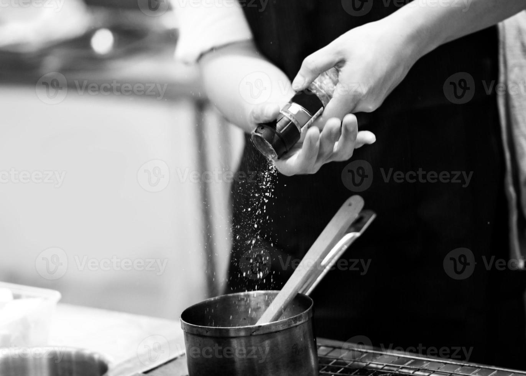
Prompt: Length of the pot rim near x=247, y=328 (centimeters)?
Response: Approx. 14.3 cm

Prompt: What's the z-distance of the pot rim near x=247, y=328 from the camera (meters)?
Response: Approx. 0.862 m

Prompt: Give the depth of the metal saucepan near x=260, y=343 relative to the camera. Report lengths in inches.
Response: Approx. 34.1 in

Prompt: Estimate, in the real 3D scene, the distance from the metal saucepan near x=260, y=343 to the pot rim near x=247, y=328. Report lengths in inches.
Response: Approx. 0.9 in

